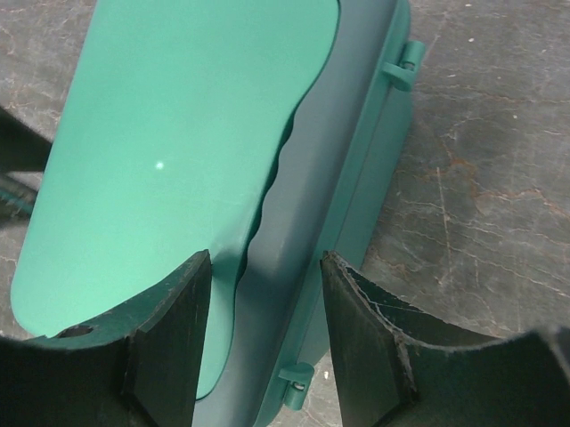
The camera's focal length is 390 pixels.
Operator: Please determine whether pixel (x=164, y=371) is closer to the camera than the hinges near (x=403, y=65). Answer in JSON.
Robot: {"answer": true}
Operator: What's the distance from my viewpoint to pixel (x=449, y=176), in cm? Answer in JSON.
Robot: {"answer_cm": 27.0}
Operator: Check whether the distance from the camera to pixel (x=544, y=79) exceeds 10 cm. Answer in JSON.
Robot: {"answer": true}
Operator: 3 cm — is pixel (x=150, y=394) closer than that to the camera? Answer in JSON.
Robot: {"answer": false}
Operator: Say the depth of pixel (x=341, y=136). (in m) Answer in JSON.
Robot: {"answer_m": 0.144}
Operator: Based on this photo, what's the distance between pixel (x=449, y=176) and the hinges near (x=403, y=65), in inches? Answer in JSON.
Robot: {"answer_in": 5.2}
